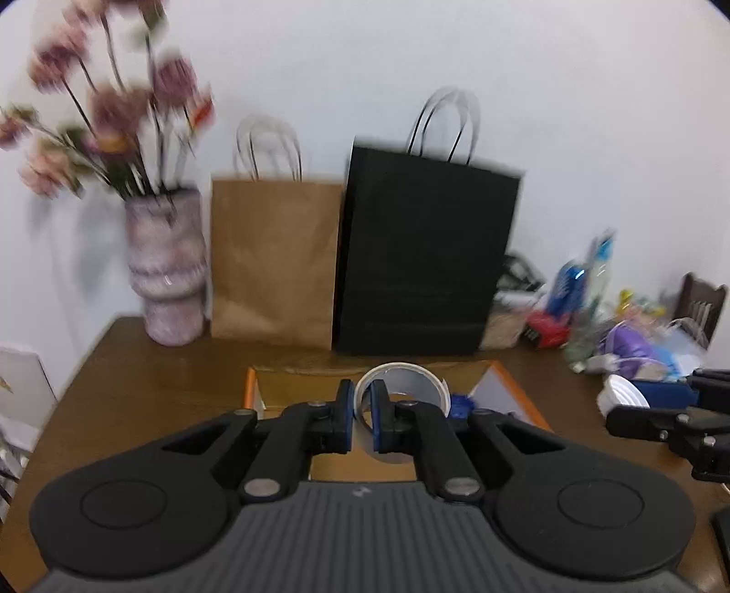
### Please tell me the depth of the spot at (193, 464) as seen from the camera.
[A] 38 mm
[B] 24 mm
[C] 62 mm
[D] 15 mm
[C] 62 mm

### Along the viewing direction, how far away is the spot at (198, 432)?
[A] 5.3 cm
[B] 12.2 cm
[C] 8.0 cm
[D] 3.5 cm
[C] 8.0 cm

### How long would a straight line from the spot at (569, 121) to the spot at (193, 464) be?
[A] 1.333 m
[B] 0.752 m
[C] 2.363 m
[B] 0.752 m

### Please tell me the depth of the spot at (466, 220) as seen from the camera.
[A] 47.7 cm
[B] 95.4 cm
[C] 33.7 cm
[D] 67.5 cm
[A] 47.7 cm

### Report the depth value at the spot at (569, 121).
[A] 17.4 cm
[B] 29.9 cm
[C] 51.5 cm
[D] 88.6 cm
[C] 51.5 cm

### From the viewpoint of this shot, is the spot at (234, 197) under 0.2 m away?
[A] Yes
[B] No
[B] No

